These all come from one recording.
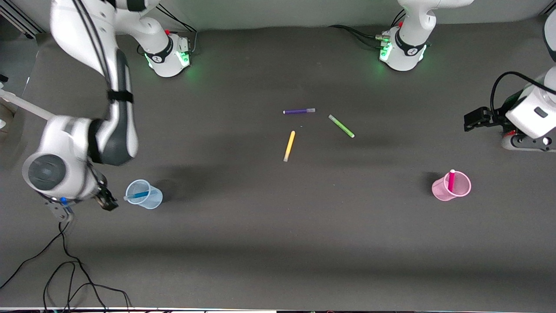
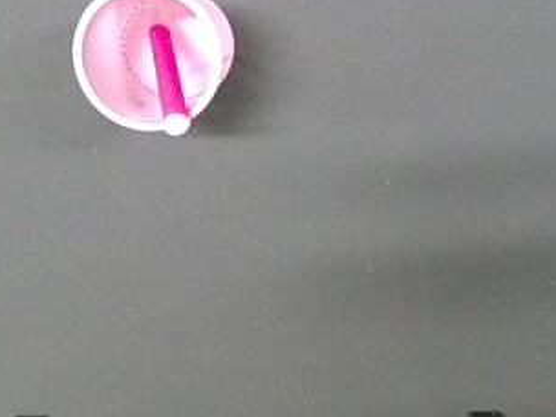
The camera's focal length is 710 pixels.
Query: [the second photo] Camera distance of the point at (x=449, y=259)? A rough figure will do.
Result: approximately 560 millimetres
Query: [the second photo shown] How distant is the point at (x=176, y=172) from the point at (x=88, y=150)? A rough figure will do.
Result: approximately 69 millimetres
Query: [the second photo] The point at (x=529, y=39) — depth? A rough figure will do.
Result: approximately 508 millimetres
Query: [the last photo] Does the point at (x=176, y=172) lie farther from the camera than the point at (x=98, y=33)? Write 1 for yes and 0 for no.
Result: 1
